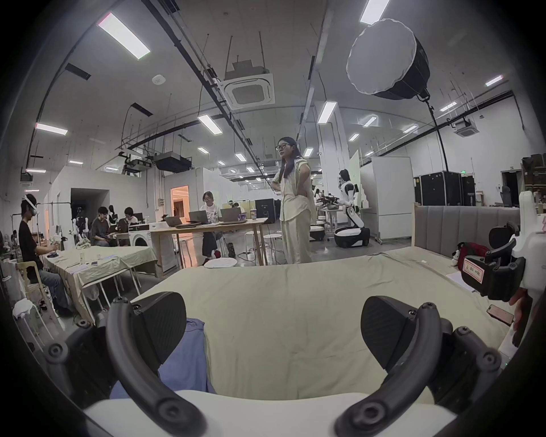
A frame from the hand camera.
Along the optical axis, what's the offset from pixel <235, 356> to pixel <283, 284>? Answer in centimeters. Answer: 48.1 centimeters farther.
Compute the depth of pixel <355, 346> in camera coordinates. Answer in centimeters. Answer: Estimated at 34.0 centimeters.
is pixel <380, 101> behind pixel <193, 349> depth-wise
Answer yes or no. Answer: yes
At what distance from the camera does pixel <147, 173> appear? Answer in centimeters. Answer: It's roughly 594.7 centimeters from the lens.
